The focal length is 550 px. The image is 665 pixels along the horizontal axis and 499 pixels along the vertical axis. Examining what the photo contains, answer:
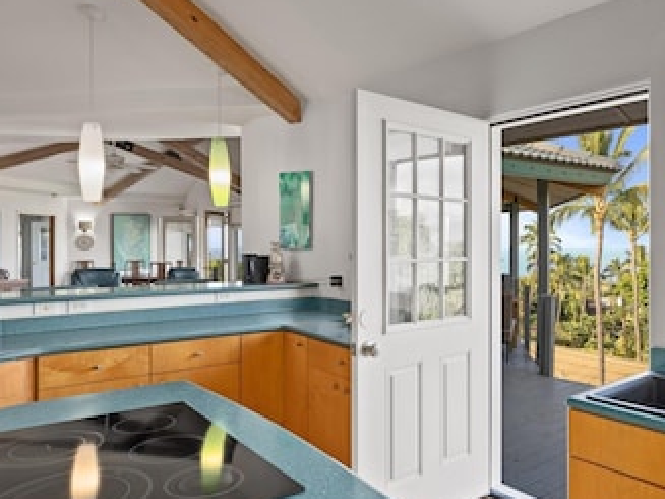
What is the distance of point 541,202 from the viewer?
5.21 m

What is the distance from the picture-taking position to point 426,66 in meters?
3.07

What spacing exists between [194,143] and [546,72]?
21.1ft

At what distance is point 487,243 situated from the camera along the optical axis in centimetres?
283

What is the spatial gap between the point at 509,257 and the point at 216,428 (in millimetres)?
5773

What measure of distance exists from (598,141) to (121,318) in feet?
18.7

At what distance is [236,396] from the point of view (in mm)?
3200

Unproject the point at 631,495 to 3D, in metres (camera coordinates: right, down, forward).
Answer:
(0.89, 0.73, 1.52)

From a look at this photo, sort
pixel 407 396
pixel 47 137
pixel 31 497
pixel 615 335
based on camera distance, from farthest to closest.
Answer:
pixel 615 335, pixel 47 137, pixel 407 396, pixel 31 497

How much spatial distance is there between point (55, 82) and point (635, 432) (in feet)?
15.1

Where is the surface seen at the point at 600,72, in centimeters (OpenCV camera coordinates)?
(114, -75, 218)

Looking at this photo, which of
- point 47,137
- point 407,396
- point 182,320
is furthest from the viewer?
point 47,137

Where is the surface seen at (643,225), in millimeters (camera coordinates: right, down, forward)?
(3781, -297, 6171)

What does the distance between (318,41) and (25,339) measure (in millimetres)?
2257

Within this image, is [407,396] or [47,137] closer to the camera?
[407,396]

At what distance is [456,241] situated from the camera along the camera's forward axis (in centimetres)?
274

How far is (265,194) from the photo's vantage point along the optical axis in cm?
461

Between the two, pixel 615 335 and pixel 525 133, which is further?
pixel 615 335

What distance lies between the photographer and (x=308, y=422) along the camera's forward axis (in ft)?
9.80

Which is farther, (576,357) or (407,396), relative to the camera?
(576,357)

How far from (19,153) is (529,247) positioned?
7.21m

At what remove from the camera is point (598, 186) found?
537 cm

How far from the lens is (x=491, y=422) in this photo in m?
2.86
